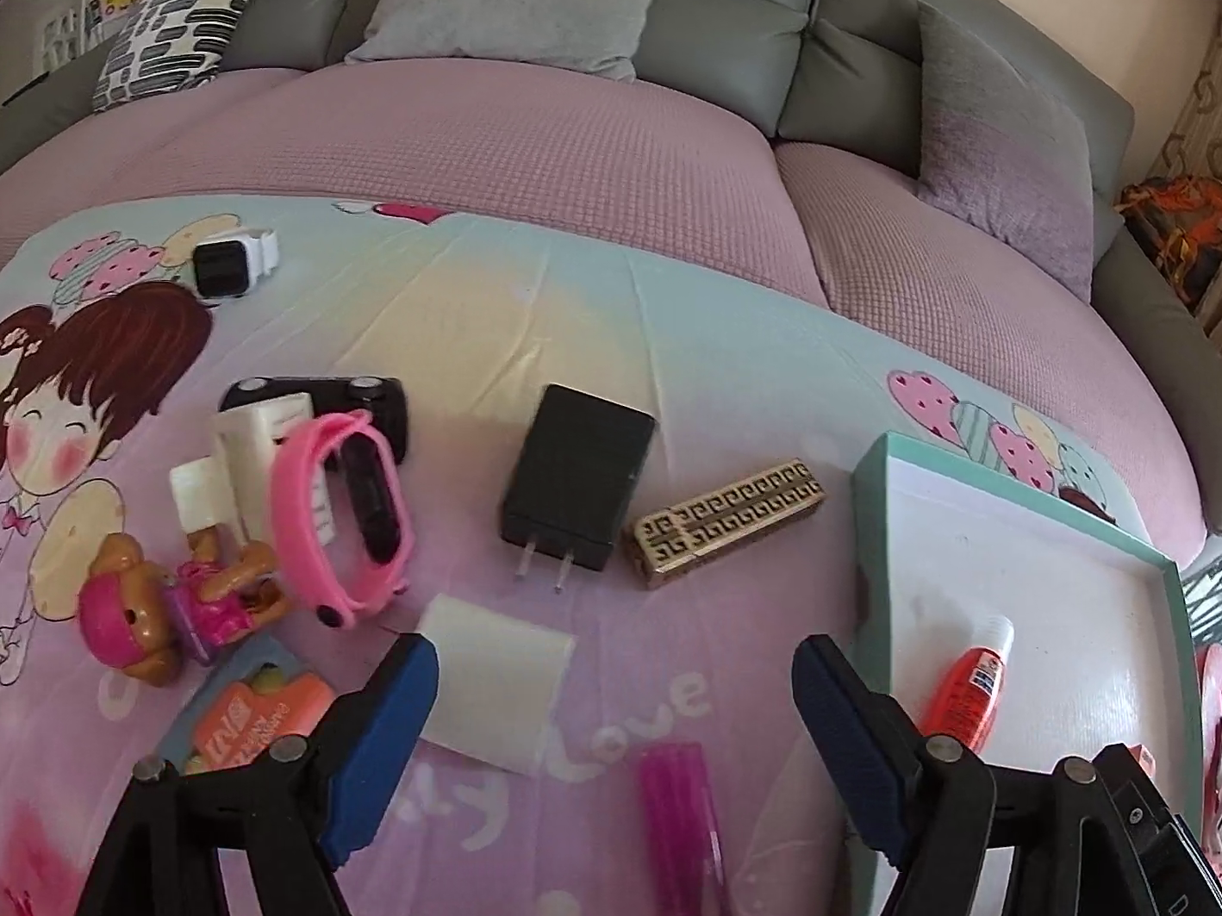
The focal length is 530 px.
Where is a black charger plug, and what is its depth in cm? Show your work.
Location: (576, 476)
Edges: (547, 555), (602, 398)
Size in pixels = sqrt((602 - 547)**2 + (555 - 398)**2) = 166 px
Physical size ~ 5.6 cm
Depth = focal length * physical size / size in pixels = 530 * 5.6 / 166 = 17.9 cm
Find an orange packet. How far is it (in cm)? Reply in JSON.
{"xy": [256, 719], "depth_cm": 11.3}
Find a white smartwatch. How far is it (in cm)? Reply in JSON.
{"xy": [235, 256], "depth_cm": 19.6}
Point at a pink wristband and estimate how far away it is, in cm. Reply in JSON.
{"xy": [342, 511], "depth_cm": 16.9}
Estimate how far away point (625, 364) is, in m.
0.229
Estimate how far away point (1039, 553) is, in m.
0.218
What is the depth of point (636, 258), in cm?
28.4
